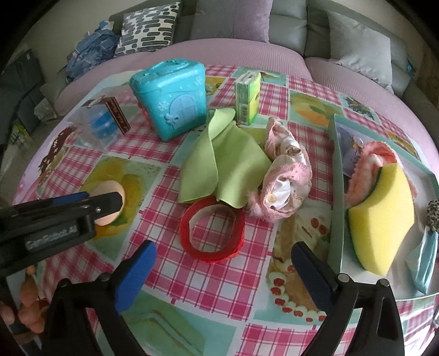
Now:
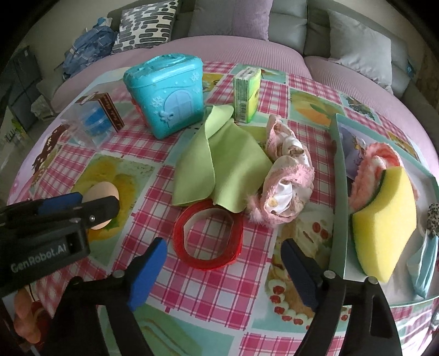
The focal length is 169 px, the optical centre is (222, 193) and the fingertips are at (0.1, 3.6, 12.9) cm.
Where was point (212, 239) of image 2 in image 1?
[216, 233]
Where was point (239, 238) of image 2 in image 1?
[241, 233]
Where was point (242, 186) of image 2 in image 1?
[243, 184]
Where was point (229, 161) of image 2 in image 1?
[231, 162]
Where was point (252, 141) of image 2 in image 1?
[252, 142]
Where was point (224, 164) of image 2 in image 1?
[226, 165]
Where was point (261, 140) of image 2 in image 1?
[261, 141]
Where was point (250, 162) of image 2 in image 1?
[251, 162]
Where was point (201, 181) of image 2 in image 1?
[205, 180]
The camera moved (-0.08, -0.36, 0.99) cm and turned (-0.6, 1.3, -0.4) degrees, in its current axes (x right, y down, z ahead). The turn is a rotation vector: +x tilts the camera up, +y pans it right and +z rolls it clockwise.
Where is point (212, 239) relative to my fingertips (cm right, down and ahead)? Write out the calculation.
Match in image 1: (216, 233)
Lens distortion: small
Corrected for the turn = (216, 233) rotated by (0.6, -1.3, 0.4) degrees = (212, 231)
Parallax in y = 231 - 239 = -8 px, too small to triangulate
Depth ≈ 13.3 cm
Right of the camera = (x - centre x) * depth / focal length = (212 - 222) * 13.3 / 169 = -0.8 cm
Down from the camera = (y - centre y) * depth / focal length = (239 - 193) * 13.3 / 169 = 3.6 cm
Offset = (right, down, depth) - fingertips = (-0.8, 3.6, 13.3) - (0.1, 3.6, 12.9) = (-0.9, 0.0, 0.4) cm
Between the fingers? yes
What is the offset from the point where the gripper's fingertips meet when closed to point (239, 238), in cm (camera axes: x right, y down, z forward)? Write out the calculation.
Match in image 1: (241, 233)
Lens distortion: small
Corrected for the turn = (241, 233) rotated by (0.6, -1.3, 0.4) degrees = (237, 231)
Parallax in y = 231 - 238 = -7 px, too small to triangulate
Depth ≈ 11.7 cm
Right of the camera = (x - centre x) * depth / focal length = (239 - 222) * 11.7 / 169 = 1.2 cm
Down from the camera = (y - centre y) * depth / focal length = (238 - 193) * 11.7 / 169 = 3.1 cm
Offset = (right, down, depth) - fingertips = (1.2, 3.1, 11.7) - (0.1, 3.6, 12.9) = (1.1, -0.5, -1.2) cm
Between the fingers? yes
